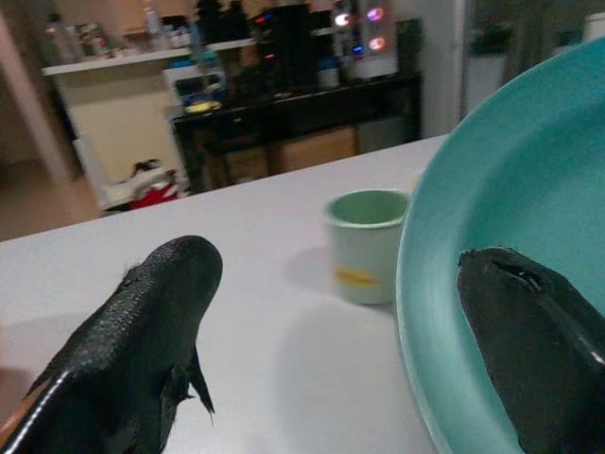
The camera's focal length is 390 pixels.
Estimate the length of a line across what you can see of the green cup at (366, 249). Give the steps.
True size ~ 10.9 cm
Edges: (366, 190), (366, 305)
Size in the image = 305 - 190 = 115 px
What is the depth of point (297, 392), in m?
0.28
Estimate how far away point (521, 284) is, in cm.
7.6
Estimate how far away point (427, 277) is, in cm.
15.8
